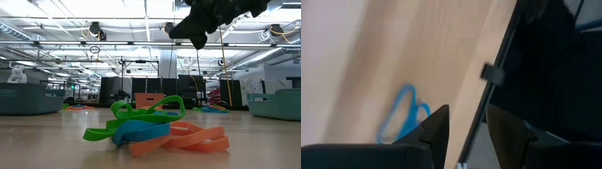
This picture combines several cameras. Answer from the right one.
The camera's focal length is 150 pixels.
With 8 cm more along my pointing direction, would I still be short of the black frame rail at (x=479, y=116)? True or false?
true
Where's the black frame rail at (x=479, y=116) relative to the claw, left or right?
right
